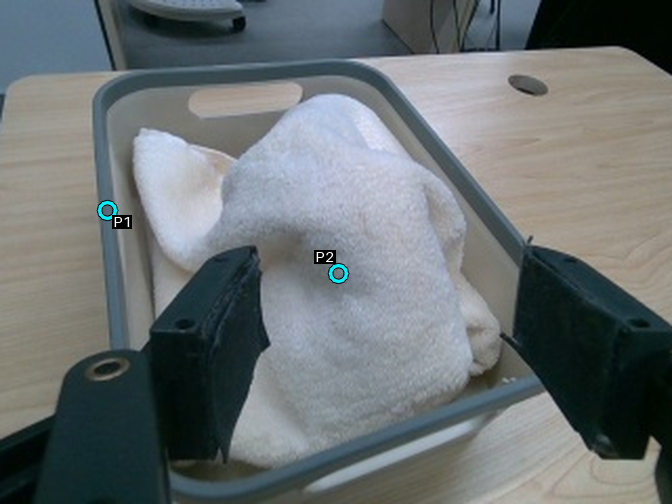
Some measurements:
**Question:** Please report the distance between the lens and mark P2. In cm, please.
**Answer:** 18.5 centimeters.

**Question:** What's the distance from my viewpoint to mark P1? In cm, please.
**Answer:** 21.1 centimeters.

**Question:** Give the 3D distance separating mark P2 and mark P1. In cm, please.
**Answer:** 11.3 centimeters.

